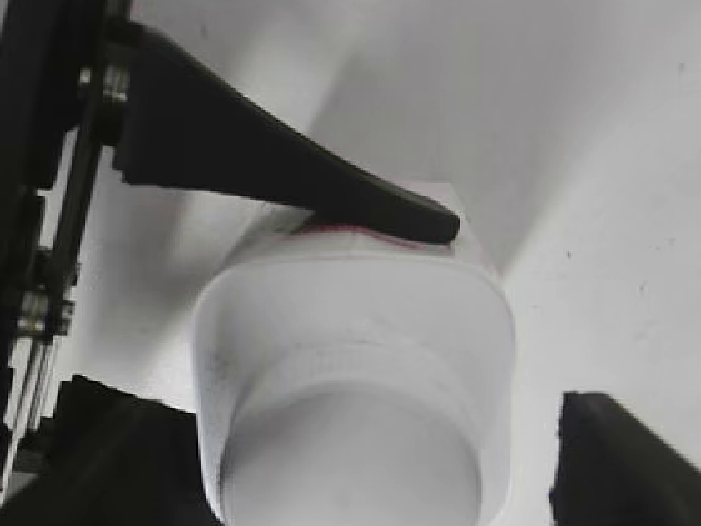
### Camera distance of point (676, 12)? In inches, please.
About 8.5 in.

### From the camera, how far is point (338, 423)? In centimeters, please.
About 12.1 cm.

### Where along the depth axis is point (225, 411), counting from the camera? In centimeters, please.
About 14.2 cm.

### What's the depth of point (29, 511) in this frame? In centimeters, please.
About 8.6 cm.

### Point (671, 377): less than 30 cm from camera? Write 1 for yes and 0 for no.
1

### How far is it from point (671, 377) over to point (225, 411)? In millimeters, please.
About 157 mm.

